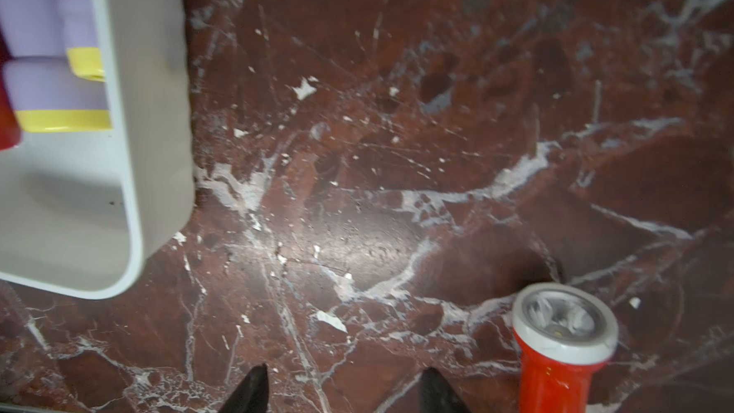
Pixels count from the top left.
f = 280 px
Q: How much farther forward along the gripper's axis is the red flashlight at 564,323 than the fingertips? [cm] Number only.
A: 5.6
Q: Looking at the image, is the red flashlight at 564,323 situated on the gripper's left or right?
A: right
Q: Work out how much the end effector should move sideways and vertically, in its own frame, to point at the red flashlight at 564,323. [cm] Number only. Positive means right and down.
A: (12.6, 3.3)
